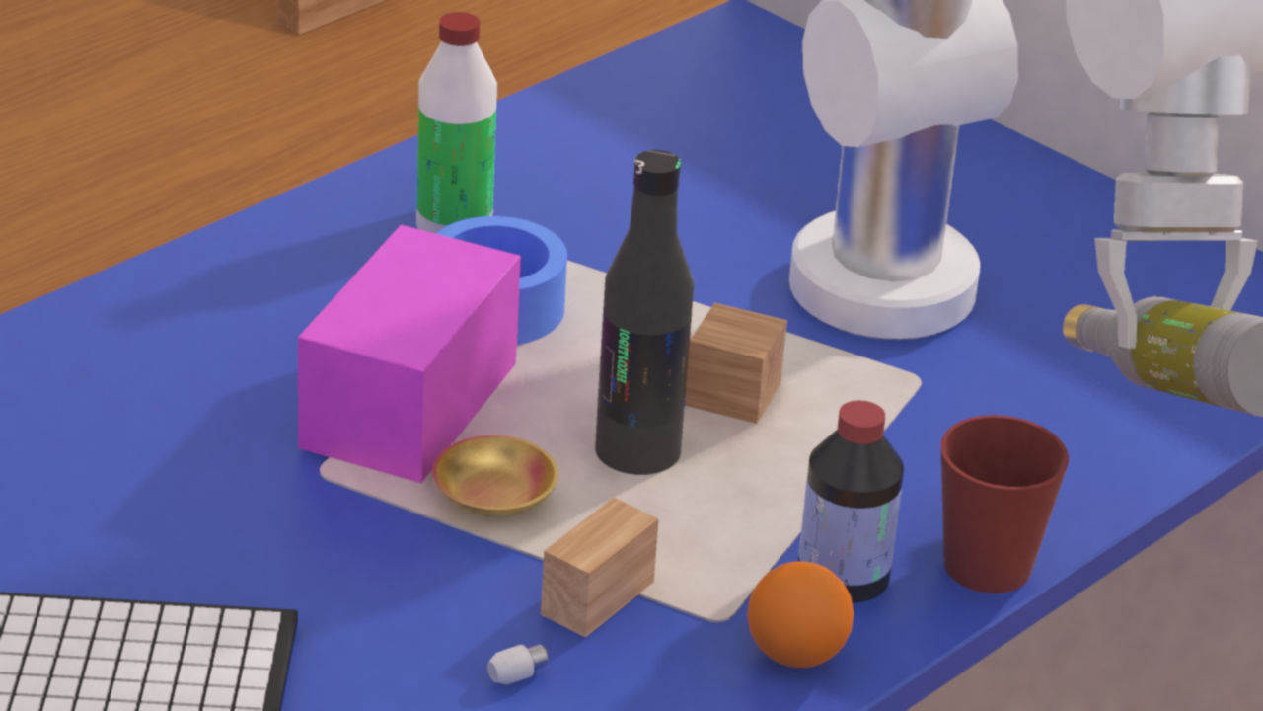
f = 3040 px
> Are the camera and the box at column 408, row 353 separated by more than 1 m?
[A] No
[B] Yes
B
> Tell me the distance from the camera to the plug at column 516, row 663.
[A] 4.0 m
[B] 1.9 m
B
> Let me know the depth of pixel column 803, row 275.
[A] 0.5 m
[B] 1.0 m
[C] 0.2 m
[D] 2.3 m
D
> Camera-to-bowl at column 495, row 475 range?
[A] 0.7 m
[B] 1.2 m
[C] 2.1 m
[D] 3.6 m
C
